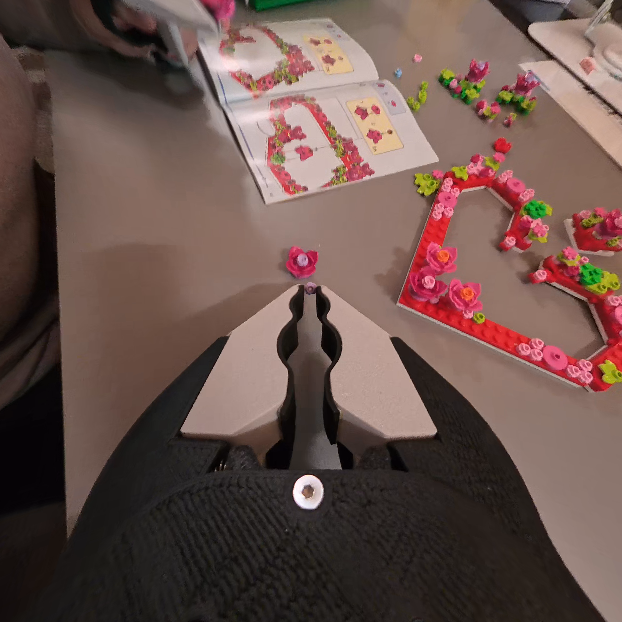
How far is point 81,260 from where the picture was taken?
172 mm

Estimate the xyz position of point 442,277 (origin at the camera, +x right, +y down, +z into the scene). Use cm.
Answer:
(9.8, -2.5, 19.5)

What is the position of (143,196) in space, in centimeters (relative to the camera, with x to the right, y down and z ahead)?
(-12.6, -8.6, 19.6)

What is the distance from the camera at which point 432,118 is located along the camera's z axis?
0.267 meters

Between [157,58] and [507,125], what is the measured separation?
362 millimetres

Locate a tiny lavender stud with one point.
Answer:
(310,286)

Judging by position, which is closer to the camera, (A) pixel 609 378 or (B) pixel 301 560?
(B) pixel 301 560

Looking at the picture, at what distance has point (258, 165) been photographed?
0.216 m

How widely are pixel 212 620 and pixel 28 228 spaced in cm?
29.1

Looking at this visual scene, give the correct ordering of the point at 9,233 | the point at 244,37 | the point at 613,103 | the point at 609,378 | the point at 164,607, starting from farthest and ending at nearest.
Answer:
the point at 613,103, the point at 244,37, the point at 9,233, the point at 609,378, the point at 164,607

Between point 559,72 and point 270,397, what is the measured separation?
51.9 cm

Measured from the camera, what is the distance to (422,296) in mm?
162

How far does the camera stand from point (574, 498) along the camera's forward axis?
0.148 metres

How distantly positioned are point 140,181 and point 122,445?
210mm

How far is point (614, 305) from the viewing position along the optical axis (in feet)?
0.603

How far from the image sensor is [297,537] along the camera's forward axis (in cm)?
4.4

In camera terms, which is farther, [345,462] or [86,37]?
[86,37]

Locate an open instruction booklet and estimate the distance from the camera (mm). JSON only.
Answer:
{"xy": [404, 148], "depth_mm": 243}

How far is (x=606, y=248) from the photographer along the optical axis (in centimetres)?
21.2
